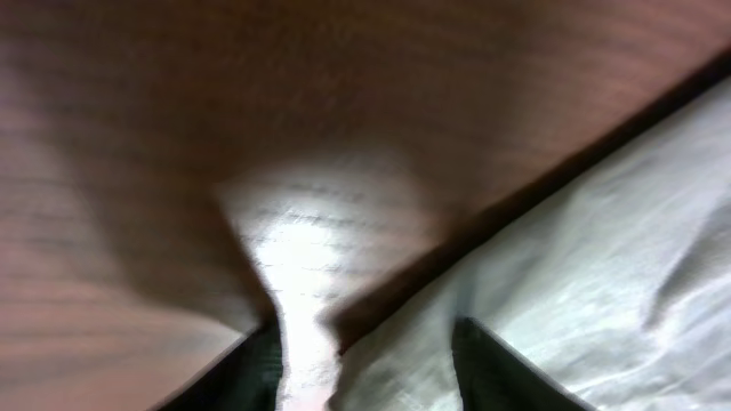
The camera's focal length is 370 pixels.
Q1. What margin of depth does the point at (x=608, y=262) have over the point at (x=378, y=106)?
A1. 3.3 cm

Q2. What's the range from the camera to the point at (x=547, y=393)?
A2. 6.0 cm

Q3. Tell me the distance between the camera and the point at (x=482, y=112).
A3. 7.4 cm

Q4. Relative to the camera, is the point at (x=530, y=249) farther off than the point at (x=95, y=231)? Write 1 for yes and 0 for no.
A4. 1

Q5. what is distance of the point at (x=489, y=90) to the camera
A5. 7.2 cm

